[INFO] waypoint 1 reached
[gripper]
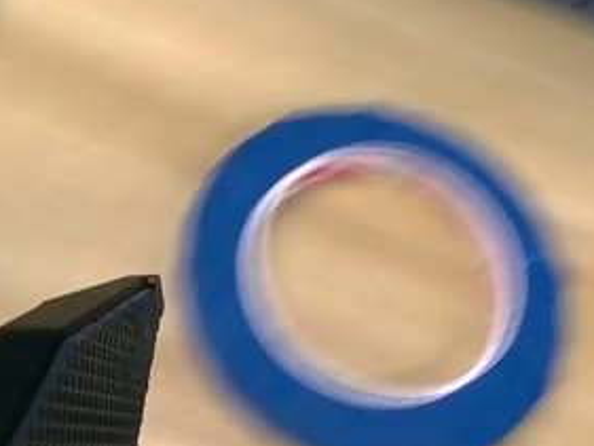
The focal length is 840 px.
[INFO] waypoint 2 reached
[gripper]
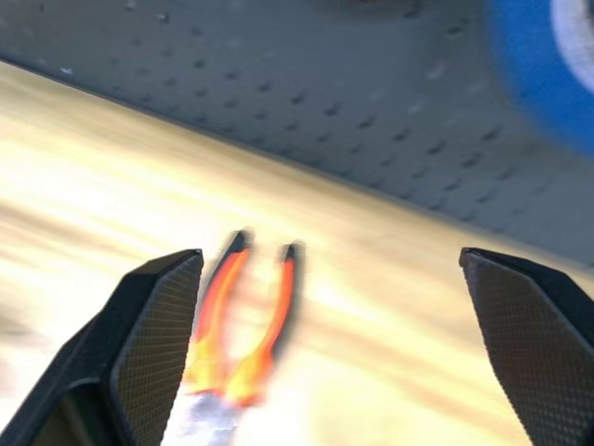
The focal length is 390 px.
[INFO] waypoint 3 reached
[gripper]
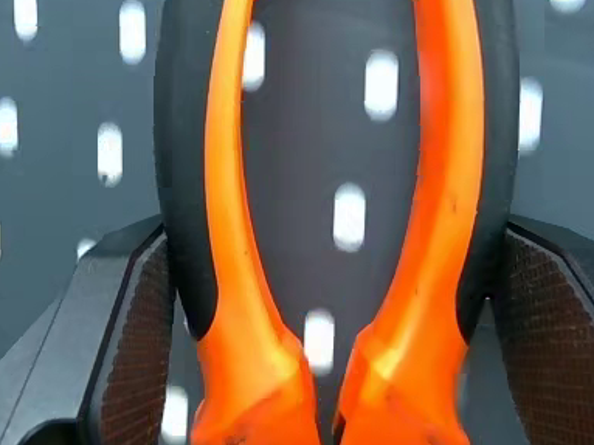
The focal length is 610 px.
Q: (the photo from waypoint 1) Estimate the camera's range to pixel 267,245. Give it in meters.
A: About 0.25 metres
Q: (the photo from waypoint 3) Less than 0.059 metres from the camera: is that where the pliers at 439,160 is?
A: No
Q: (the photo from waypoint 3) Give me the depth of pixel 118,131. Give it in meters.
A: About 0.11 metres
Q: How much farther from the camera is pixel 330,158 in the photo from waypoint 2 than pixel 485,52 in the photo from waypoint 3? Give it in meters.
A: 0.20 metres
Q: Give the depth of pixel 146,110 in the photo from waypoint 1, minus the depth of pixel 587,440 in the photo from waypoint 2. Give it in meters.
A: 0.20 metres
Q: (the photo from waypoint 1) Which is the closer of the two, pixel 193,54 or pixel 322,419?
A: Pixel 322,419
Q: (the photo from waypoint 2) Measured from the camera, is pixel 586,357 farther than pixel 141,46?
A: No
